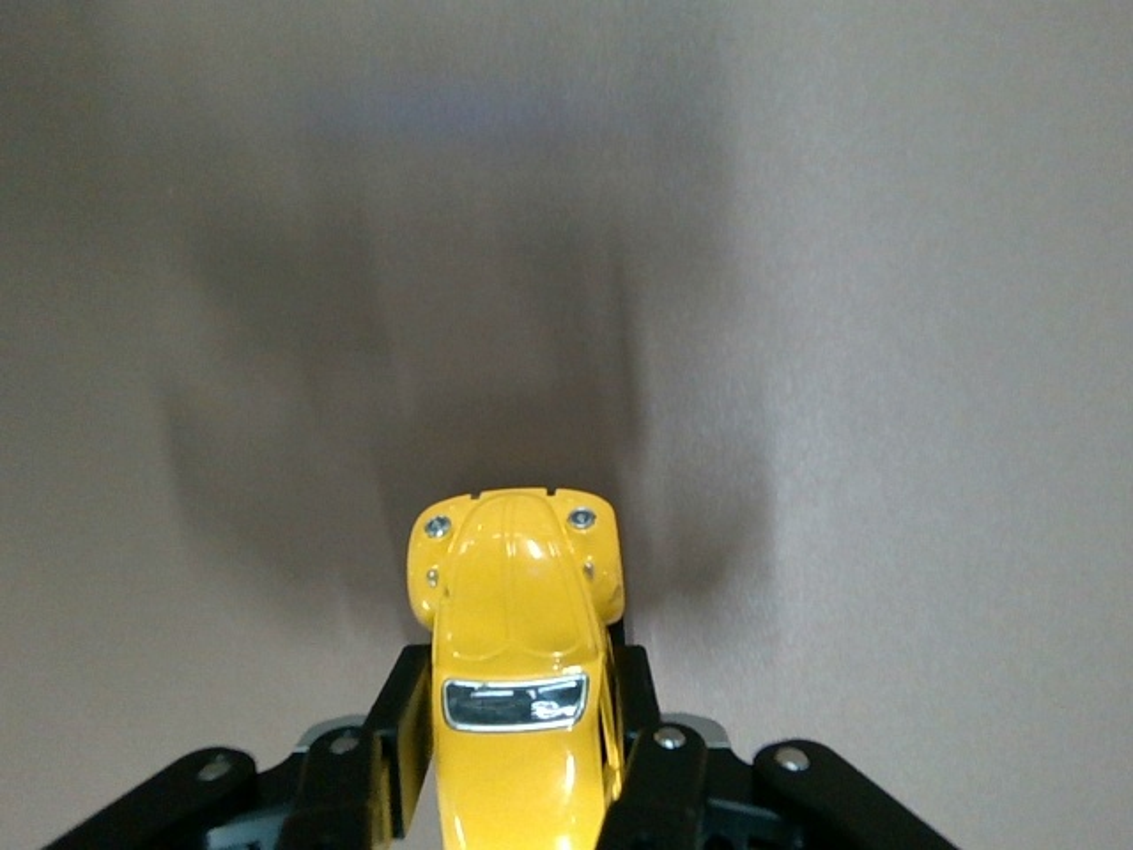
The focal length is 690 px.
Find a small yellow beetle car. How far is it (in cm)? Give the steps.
Position in the image: (517, 592)
Endpoints: (432, 669), (611, 669)
Apparent size = 611 - 432 = 179 px
Real size ≈ 3.5 cm
Depth = focal length * real size / apparent size = 690 * 3.5 / 179 = 13.5 cm
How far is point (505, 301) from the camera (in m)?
0.149
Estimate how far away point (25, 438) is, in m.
0.161
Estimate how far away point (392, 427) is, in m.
0.156
